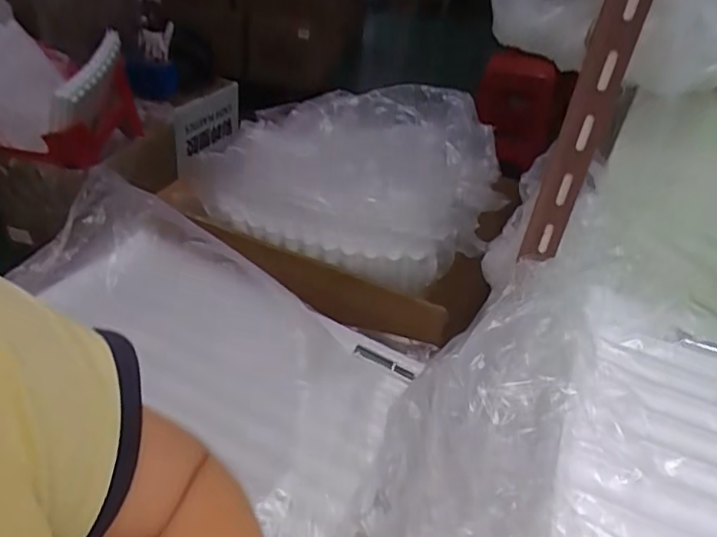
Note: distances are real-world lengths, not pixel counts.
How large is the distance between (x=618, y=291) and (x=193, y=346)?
1.331 ft

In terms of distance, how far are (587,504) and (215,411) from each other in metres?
0.35

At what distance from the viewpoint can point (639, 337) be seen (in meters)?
0.46

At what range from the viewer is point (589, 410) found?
36.7 cm

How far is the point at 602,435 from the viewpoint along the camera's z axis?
0.36 m

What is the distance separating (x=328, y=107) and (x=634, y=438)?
60.3 cm

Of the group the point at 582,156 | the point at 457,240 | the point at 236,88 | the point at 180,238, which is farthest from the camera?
the point at 236,88

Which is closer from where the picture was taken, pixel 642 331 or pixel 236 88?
pixel 642 331

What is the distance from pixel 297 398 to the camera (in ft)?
1.76

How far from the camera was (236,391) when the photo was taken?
0.55 meters

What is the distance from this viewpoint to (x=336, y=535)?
0.46 m

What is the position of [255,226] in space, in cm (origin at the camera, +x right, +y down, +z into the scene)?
(-13.8, -5.6, 76.2)

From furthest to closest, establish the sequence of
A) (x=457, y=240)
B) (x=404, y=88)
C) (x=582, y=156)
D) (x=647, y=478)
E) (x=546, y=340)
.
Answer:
(x=404, y=88)
(x=457, y=240)
(x=582, y=156)
(x=546, y=340)
(x=647, y=478)

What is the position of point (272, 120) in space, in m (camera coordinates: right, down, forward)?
(-0.131, -0.227, 0.877)

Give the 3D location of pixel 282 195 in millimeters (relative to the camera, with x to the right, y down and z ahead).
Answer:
(-93, -90, 699)

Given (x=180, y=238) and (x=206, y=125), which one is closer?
(x=180, y=238)

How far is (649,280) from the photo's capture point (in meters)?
0.46

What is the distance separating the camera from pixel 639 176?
1.673ft

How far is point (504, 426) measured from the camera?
366mm

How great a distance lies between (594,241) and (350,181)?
0.32m

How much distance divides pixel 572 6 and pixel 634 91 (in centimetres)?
9.2

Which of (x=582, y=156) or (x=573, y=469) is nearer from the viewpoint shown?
(x=573, y=469)

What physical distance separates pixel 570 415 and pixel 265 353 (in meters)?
0.30
